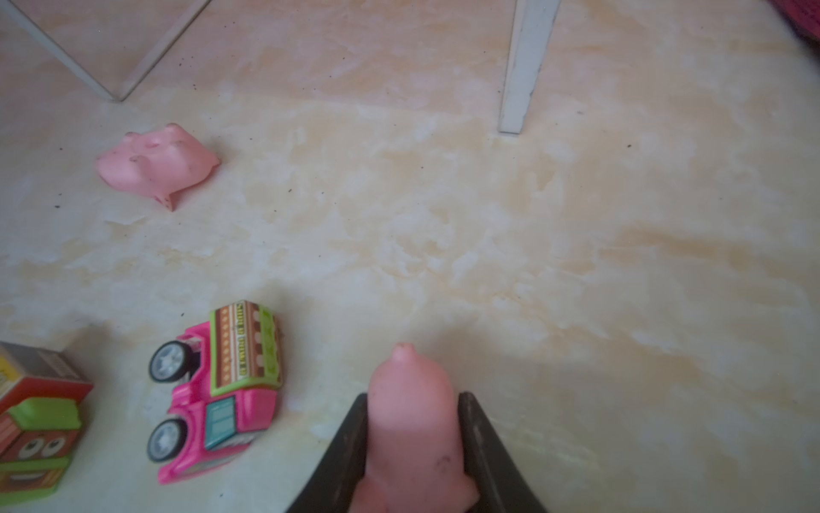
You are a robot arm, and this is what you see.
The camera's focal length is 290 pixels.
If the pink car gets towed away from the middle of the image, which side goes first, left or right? left
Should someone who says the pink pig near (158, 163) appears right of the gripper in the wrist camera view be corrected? yes
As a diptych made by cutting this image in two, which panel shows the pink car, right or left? left
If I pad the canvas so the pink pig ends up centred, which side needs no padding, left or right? right
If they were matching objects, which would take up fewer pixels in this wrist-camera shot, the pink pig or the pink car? the pink pig
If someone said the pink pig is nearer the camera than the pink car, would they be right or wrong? wrong
